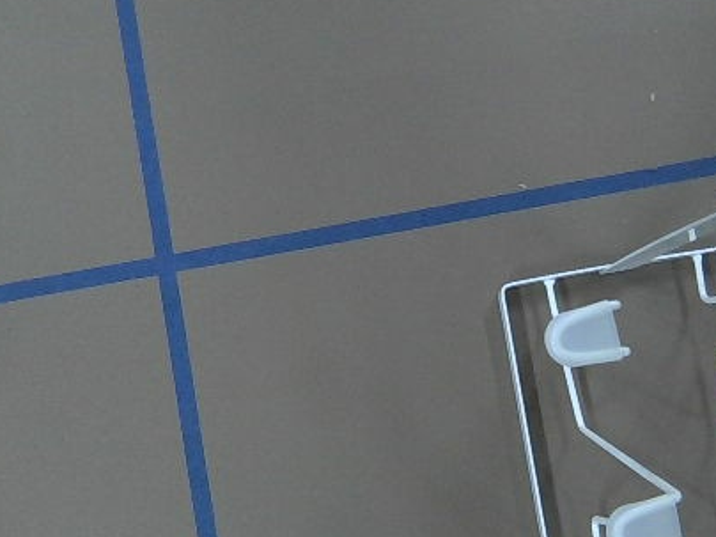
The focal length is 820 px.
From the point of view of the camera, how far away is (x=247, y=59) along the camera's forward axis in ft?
1.542

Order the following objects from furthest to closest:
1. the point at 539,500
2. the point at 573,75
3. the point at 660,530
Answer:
the point at 573,75
the point at 539,500
the point at 660,530

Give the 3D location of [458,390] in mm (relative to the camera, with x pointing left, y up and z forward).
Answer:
(-54, -66, 438)

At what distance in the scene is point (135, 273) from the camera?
46.1 cm

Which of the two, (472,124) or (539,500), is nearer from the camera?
(539,500)

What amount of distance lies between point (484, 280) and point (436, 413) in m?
0.076

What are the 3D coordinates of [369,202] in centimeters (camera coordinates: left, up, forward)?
(-0.7, 3.6, 45.5)

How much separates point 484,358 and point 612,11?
206mm

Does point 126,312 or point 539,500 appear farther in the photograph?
point 126,312

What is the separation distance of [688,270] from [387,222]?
0.542 ft

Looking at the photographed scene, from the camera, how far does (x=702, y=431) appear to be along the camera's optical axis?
42.5 cm

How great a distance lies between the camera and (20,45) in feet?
1.577

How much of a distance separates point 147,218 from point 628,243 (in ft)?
0.866

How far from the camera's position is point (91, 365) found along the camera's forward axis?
456 mm

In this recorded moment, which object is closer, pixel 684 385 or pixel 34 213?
pixel 684 385

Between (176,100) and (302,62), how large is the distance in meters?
0.073

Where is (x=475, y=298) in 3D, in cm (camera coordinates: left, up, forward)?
(-6.4, -1.6, 44.4)

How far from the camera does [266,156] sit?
1.516 ft

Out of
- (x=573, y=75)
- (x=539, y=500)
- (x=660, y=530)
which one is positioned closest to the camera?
(x=660, y=530)

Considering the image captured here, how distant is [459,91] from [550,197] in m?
0.078

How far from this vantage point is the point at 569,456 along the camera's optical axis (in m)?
0.429

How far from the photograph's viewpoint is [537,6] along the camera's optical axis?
0.461m

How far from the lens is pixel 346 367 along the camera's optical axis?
1.459 ft
